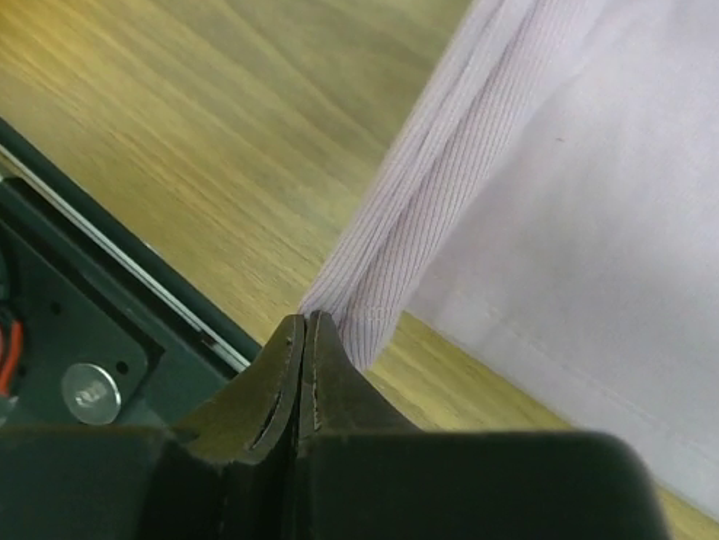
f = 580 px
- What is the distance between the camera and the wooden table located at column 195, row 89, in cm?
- The distance between the lens and the wooden table located at column 195, row 89 is 22 cm.
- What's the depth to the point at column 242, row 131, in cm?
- From where the picture was taken, the point at column 242, row 131 is about 22 cm away.
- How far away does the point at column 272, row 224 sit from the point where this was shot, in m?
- In camera coordinates, the point at column 272, row 224 has a depth of 0.22 m.
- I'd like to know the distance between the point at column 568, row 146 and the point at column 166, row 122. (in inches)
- Between the point at column 568, row 146 and the point at column 166, row 122, the distance is 6 in.
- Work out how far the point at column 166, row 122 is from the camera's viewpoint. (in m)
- Seen from the camera, the point at column 166, row 122 lies at a depth of 0.22 m.
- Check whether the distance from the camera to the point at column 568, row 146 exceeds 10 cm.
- Yes
